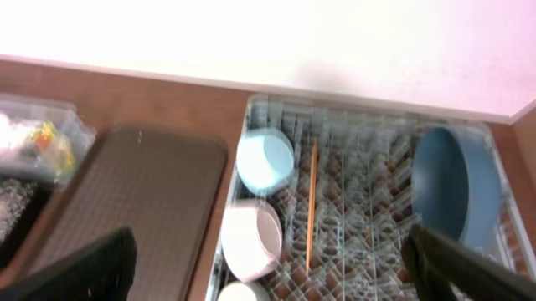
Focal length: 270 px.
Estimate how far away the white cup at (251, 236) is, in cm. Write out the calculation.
Real size ≈ 12.4 cm
Edge pixels: (251, 199), (251, 280)
Size in the image = 280 − 199 = 81 px
Depth = focal length × real size / size in the image = 270 × 12.4 / 81 = 41.3 cm
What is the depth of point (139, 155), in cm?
60.9
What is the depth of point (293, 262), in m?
0.490
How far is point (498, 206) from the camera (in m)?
0.326
